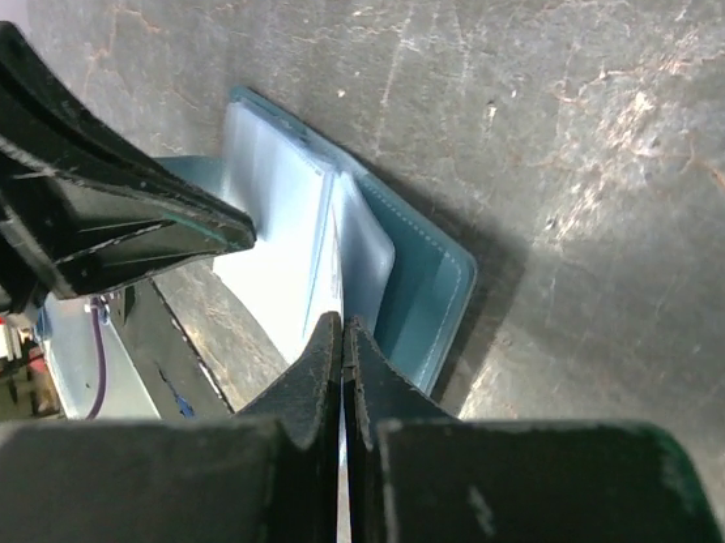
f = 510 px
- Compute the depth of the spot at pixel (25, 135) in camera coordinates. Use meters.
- Roughly 0.170 m.
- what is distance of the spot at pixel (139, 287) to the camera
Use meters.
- Roughly 0.419 m.
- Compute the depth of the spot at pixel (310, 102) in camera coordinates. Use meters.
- Roughly 0.202 m.
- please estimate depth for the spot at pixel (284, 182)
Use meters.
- Roughly 0.208 m.
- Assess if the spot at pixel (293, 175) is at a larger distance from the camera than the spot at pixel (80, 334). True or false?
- False.
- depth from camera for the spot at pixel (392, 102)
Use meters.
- Roughly 0.170 m.
